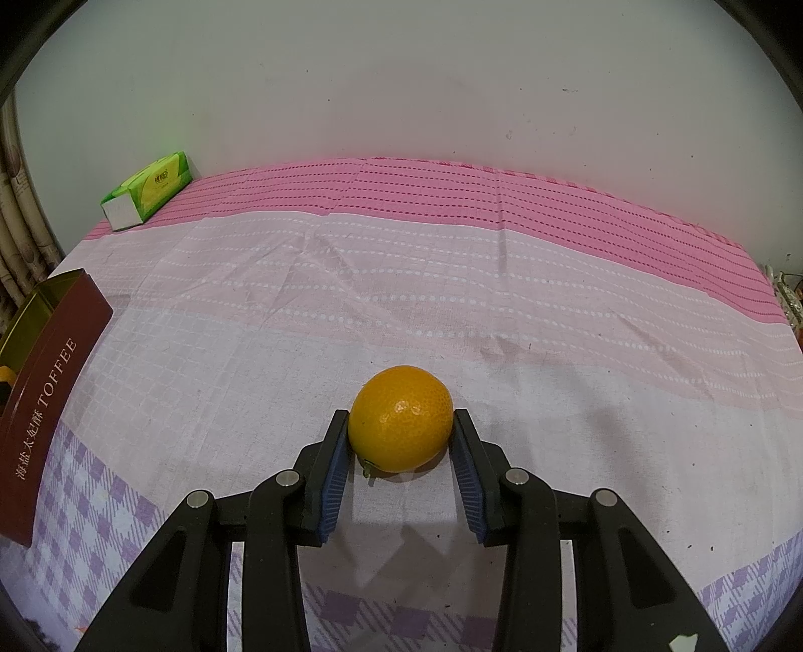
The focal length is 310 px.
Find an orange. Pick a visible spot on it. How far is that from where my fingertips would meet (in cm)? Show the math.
Where the fingertips would meet: pixel (402, 425), depth ≈ 12.9 cm
Orange: pixel (400, 420), depth ≈ 9.7 cm
Forward = object depth - fingertip depth = 9.7 - 12.9 = -3.2 cm
Right of the fingertips ≈ -0.1 cm
Down from the fingertips ≈ -1.1 cm
Distance = sqrt(forward^2 + right^2 + down^2) = sqrt((-3.2)^2 + (-0.1)^2 + (-1.1)^2) = 3.4 cm
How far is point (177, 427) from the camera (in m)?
0.123
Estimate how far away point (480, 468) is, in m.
0.082
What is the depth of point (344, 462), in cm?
9.8
